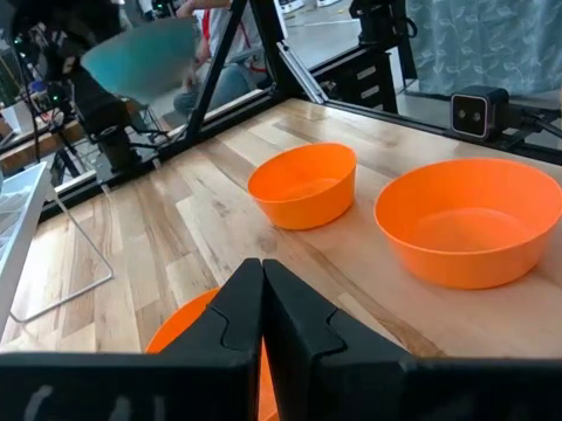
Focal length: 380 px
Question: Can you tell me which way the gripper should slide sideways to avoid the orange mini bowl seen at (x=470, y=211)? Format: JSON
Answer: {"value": "left"}

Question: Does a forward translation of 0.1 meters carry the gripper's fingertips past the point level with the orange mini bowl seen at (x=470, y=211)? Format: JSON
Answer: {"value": false}

